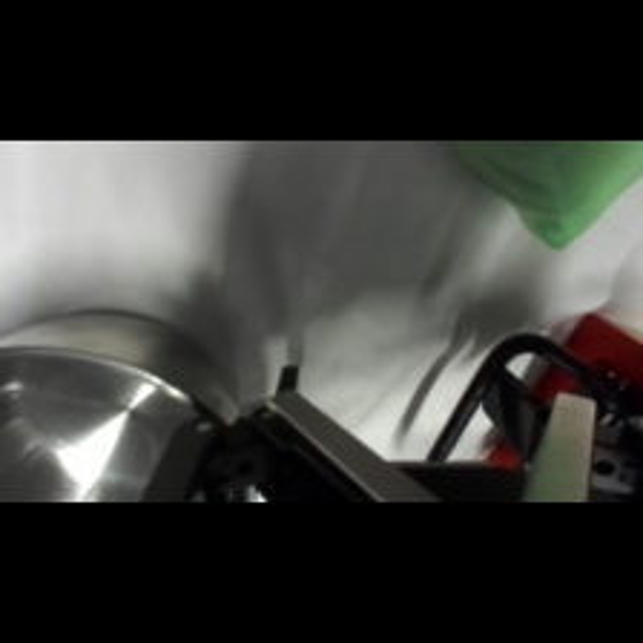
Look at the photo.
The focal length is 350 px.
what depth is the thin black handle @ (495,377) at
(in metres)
Somewhere near 0.140 m.
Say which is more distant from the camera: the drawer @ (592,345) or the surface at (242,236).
The farther one is the drawer @ (592,345).
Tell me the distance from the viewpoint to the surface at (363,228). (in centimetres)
That's 14.6 cm.
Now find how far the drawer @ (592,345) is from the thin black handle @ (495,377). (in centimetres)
About 7.2 cm, straight-line.
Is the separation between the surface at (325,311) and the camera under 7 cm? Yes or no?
no
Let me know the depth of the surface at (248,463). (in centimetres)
The depth is 10.2 cm.
